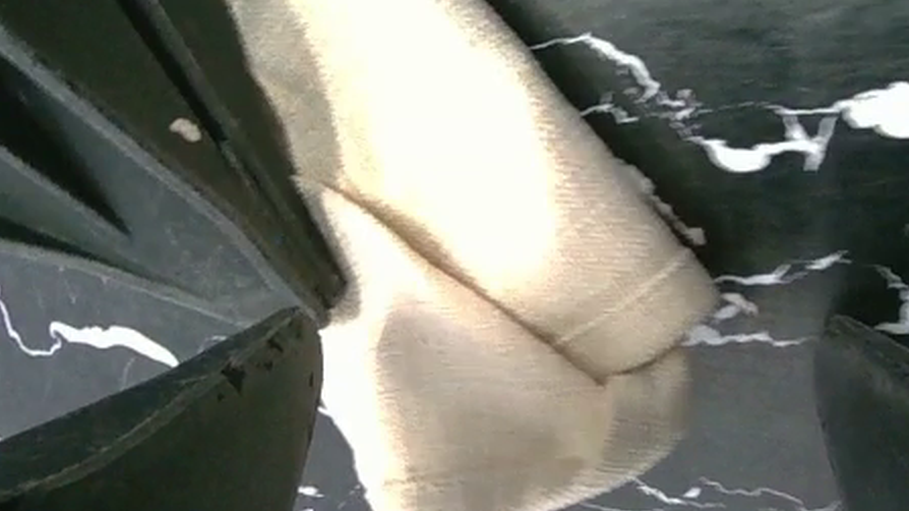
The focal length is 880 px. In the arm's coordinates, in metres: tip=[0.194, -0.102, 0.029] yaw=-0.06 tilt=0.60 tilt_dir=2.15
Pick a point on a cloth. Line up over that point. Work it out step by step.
Cloth: pixel (509, 383)
Where the gripper would land: (567, 326)
Error right in the image ≈ -0.007 m
Error up in the image ≈ -0.009 m
Image right, in the arm's axes = (cos(yaw), sin(yaw)) = (cos(-0.06), sin(-0.06)) = (0.998, -0.060)
Image up, in the arm's axes = (-sin(yaw), cos(yaw)) = (0.060, 0.998)
Move = error right · image right + error up · image up = -0.007 · (0.998, -0.060) + (-0.009) · (0.060, 0.998) = (-0.008, -0.009) m
Target = tip + move = (0.194, -0.102) + (-0.008, -0.009) = (0.186, -0.111) m
Length of the move = √((-0.008)² + (-0.009)²) = 0.012 m
Lined up already (within 0.02 m)? 0.012 < 0.02, so yes
